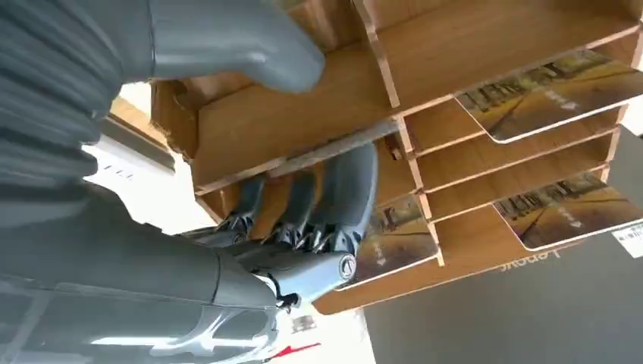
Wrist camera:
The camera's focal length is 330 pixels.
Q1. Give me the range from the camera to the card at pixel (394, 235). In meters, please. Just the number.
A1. 0.170

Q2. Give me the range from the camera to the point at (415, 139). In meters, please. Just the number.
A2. 0.164

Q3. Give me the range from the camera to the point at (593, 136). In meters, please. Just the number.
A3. 0.160

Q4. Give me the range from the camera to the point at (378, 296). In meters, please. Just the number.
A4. 0.232

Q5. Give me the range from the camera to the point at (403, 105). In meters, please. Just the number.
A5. 0.142

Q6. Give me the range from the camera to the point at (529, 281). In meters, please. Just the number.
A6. 0.322

